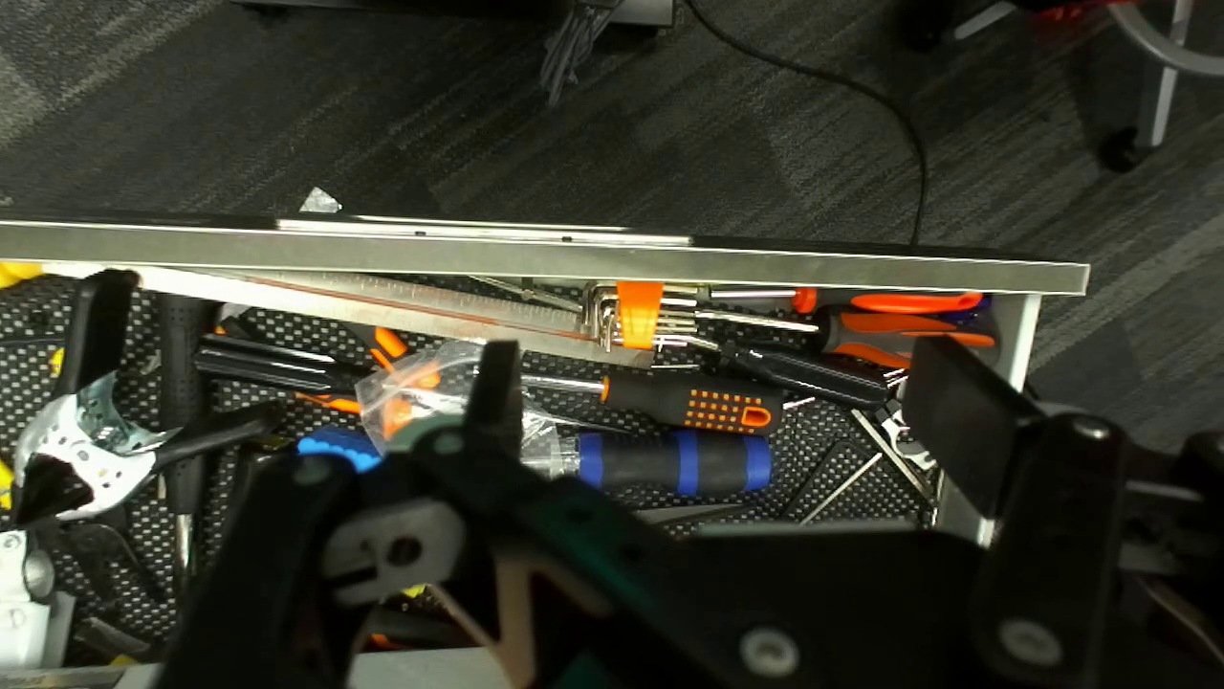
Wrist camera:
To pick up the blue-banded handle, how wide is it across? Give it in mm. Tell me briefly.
Around 37mm across.

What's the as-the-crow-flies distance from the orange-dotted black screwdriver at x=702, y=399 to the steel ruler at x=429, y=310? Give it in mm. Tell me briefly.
160mm or so.

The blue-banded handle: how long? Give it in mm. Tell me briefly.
Probably 115mm.

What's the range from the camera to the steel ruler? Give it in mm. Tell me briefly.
About 373mm from the camera.

